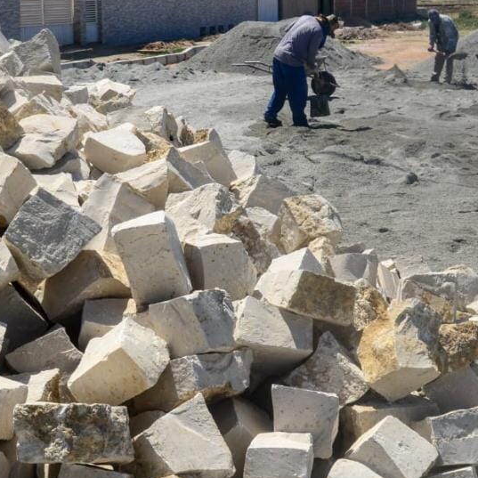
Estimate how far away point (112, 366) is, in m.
2.812
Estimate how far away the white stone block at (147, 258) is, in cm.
313.9
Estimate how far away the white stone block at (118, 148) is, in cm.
454.3
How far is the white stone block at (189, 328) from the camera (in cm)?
301.0
